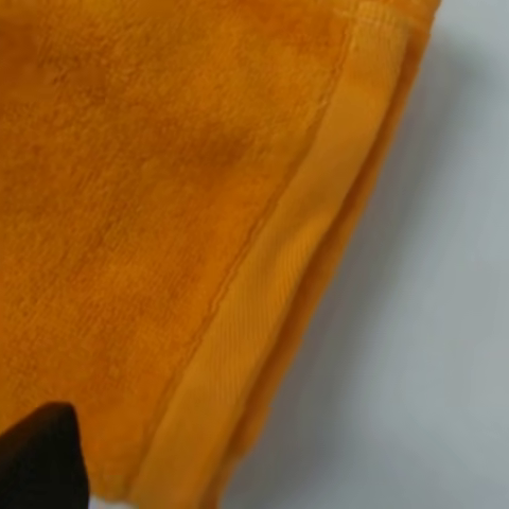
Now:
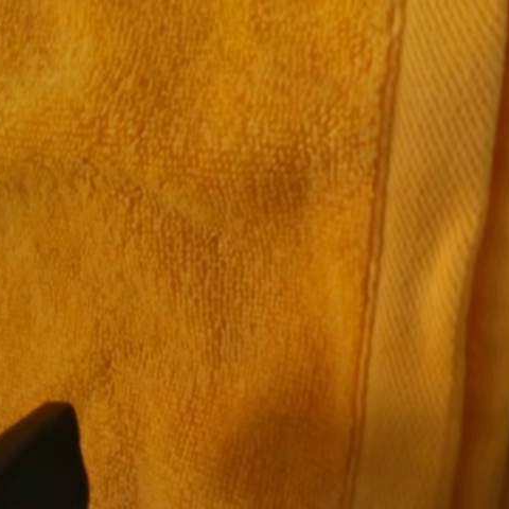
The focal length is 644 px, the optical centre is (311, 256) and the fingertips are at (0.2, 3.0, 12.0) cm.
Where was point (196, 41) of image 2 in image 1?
[191, 37]
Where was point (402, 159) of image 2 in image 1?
[304, 171]
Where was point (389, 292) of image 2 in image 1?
[264, 241]
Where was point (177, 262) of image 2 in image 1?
[104, 161]
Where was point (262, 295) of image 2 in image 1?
[161, 212]
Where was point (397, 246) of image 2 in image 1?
[281, 216]
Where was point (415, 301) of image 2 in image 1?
[277, 253]
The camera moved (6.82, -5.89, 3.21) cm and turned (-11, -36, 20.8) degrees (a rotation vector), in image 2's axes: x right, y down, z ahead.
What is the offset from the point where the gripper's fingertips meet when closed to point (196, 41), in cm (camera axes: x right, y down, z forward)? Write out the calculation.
Match in image 1: (191, 37)
Lens distortion: small
Without the rotation = (191, 37) rotated by (11, 36, -20.8) degrees = (505, -141)
Shift in x = 505 - 196 = 309 px
Pixels from centre = 505 - 311 = 194 px
Depth = (focal length * move right - pixels from centre * move ahead) / shift = (644 * 6.82 - 194 * 3.21) / 309 = (4392.08 - 622.74) / 309 = 3769.34 / 309 = 12.2 cm
Right of the camera = (x - centre x) * depth / focal length = (196 - 311) * 12.2 / 644 = -2.2 cm
Down from the camera = (y - centre y) * depth / focal length = (41 - 256) * 12.2 / 644 = -4.1 cm
From the fingertips = (right, down, depth) - fingertips = (-2.2, -4.1, 12.2) - (0.2, 3.0, 12.0) = (-2.4, -7.1, 0.2) cm
Between the fingers? no
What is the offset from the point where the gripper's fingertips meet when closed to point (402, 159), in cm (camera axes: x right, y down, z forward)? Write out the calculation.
Match in image 1: (304, 171)
Lens distortion: small
Without the rotation = (304, 171) rotated by (11, 36, -20.8) degrees = (700, -71)
Shift in x = 700 - 402 = 298 px
Pixels from centre = 700 - 311 = 389 px
Depth = (focal length * move right - pixels from centre * move ahead) / shift = (644 * 6.82 - 389 * 3.21) / 298 = (4392.08 - 1248.69) / 298 = 3143.39 / 298 = 10.5 cm
Right of the camera = (x - centre x) * depth / focal length = (402 - 311) * 10.5 / 644 = 1.5 cm
Down from the camera = (y - centre y) * depth / focal length = (159 - 256) * 10.5 / 644 = -1.6 cm
From the fingertips = (right, down, depth) - fingertips = (1.5, -1.6, 10.5) - (0.2, 3.0, 12.0) = (1.3, -4.6, -1.5) cm
Between the fingers? no
